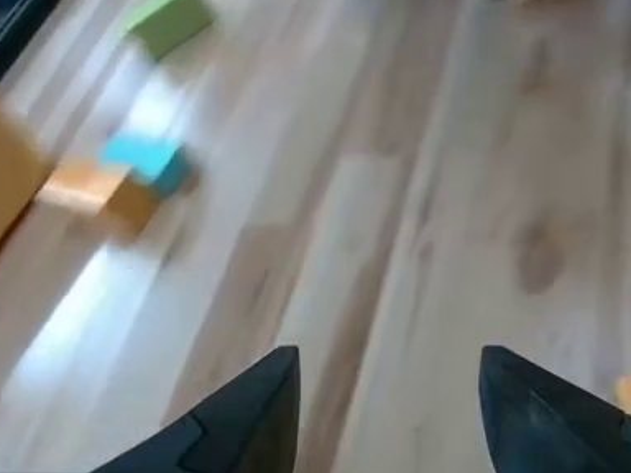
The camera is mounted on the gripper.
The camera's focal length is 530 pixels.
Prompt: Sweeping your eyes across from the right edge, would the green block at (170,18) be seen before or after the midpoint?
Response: after

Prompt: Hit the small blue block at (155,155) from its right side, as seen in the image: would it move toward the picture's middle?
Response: no

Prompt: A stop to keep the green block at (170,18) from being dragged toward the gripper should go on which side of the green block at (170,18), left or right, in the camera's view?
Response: right

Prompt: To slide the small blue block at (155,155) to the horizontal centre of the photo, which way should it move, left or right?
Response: right

